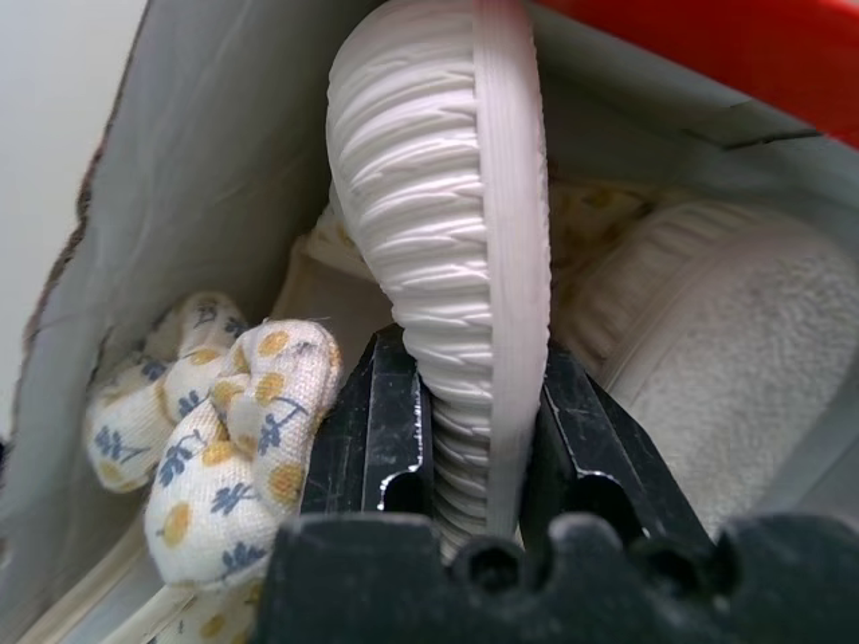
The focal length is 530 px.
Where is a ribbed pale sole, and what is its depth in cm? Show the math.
Pixel: (436, 146)
Edge pixels: (376, 277), (548, 262)
Span in pixels = sqrt((548 - 376)^2 + (277 - 262)^2) = 173 px
Actual span ≈ 2.2 cm
Distance from the camera = focal length * actual span / span in pixels = 530 * 2.2 / 173 = 6.7 cm
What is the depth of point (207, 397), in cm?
9.0
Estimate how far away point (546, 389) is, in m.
0.071
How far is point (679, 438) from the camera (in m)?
0.088
